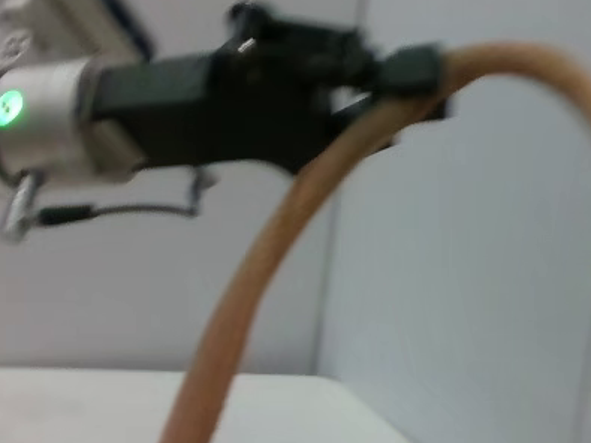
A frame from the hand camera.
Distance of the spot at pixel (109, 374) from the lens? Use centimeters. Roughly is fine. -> approximately 87 centimeters
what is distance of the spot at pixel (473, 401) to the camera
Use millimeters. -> approximately 711 millimeters
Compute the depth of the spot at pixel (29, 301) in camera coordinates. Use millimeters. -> approximately 855 millimeters
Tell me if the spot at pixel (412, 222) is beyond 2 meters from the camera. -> no
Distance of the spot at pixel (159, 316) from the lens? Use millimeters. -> approximately 901 millimeters
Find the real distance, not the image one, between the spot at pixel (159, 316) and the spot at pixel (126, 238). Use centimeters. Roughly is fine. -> approximately 9 centimeters
